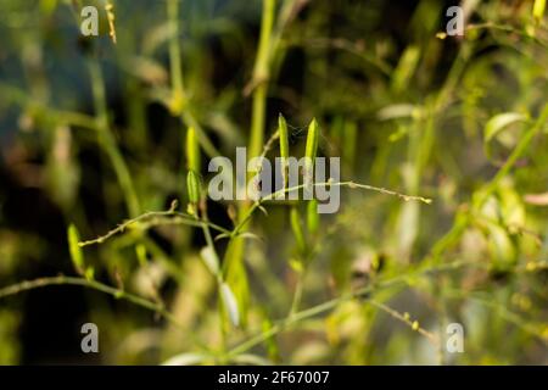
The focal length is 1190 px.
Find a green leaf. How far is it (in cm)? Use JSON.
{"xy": [186, 360], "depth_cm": 34.6}
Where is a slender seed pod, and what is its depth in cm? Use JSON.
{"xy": [283, 146], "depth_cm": 28.9}
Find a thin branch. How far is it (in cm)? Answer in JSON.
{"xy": [324, 184], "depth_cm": 29.4}
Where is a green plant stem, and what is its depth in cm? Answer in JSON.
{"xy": [341, 300], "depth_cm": 33.7}
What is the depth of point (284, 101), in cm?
46.6
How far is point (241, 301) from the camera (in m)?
0.349
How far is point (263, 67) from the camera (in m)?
0.396
